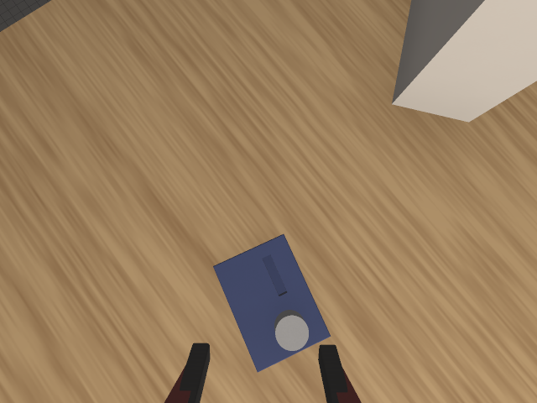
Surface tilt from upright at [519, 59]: 0 deg
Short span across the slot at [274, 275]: 0.006 m
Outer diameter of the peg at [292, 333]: 0.018 m
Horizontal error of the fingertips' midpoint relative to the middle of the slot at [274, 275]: 0.031 m
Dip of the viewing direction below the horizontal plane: 81 deg
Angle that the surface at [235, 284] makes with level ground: 0 deg
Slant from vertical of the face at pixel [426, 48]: 0 deg
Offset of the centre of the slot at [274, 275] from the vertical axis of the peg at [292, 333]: 0.030 m
